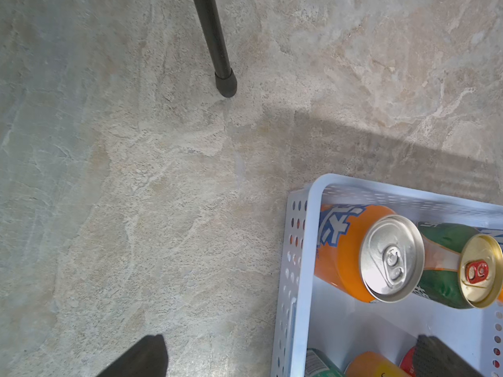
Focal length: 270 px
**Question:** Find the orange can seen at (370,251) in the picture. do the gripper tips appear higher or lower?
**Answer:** lower

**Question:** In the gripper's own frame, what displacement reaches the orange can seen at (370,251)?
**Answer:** 51 mm right; 21 mm down; 75 mm forward

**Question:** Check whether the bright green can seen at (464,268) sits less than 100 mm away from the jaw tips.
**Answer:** no

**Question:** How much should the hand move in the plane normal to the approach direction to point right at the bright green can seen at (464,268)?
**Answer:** 130 mm right; 51 mm down

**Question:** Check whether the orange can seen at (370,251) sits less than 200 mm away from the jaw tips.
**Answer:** yes

